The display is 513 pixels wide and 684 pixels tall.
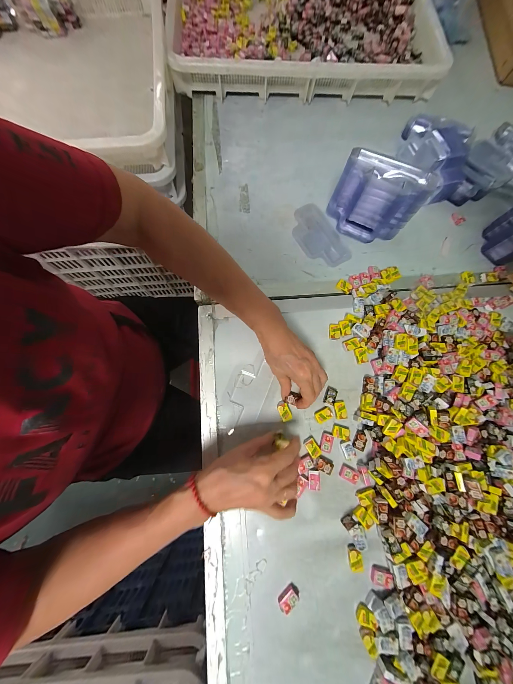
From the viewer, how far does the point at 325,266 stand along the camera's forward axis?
0.41m

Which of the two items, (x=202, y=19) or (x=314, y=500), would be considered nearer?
(x=314, y=500)

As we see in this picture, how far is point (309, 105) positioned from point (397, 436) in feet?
2.41

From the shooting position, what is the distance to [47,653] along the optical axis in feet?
1.35

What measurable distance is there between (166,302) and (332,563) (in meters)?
0.56

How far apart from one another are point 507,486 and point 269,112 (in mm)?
833

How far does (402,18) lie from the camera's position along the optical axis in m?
0.56

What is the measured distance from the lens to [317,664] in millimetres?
284

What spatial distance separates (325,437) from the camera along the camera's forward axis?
0.33 meters

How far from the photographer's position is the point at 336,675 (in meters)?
0.28

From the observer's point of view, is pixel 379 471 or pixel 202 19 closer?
pixel 379 471

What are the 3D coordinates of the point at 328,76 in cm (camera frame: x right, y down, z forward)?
(15.8, -58.0, 47.4)

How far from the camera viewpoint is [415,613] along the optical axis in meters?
0.29

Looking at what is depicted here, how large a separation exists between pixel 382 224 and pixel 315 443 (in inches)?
15.21

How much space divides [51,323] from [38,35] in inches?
31.32

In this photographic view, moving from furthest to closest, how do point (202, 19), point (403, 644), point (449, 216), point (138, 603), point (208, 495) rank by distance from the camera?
point (138, 603)
point (202, 19)
point (449, 216)
point (403, 644)
point (208, 495)

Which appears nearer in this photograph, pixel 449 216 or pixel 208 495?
pixel 208 495

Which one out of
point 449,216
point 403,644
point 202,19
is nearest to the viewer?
point 403,644

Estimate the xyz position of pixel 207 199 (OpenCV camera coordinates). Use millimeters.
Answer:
(-100, -290, 443)

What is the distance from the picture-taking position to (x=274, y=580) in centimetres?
29.7

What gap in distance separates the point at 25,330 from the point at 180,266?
6.02 inches

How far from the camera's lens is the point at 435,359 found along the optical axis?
33.8 cm

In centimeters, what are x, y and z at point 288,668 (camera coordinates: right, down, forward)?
(4.2, 42.8, 28.4)
